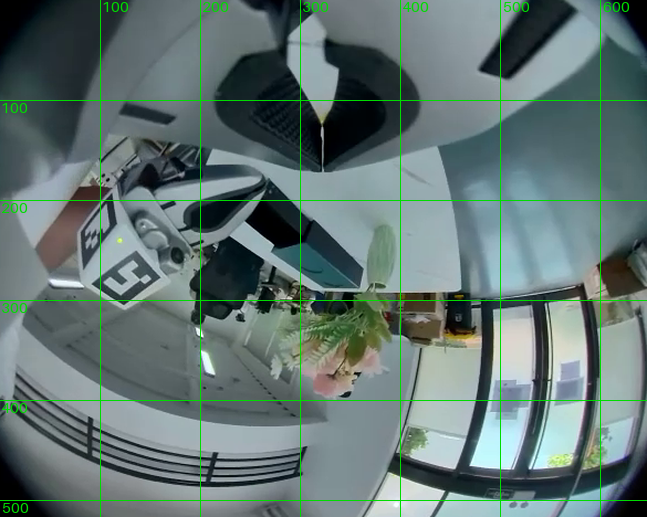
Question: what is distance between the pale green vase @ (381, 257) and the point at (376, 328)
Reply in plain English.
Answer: I'd say 125 mm.

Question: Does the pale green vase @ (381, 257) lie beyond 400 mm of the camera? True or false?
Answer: false

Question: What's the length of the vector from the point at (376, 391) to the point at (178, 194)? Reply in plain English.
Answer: Best guess: 3029 mm.

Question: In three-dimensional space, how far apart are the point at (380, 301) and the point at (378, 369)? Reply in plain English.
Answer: I get 100 mm.

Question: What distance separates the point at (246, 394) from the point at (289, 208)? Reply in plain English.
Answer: Close to 4032 mm.

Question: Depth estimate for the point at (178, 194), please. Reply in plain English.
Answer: Around 114 mm.

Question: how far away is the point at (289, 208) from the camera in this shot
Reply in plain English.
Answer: 346 mm.

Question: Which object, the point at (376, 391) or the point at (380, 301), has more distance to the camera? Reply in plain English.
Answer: the point at (376, 391)

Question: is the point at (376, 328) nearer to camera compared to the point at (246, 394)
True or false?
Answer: true

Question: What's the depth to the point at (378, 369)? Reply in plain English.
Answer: 203 mm or so.

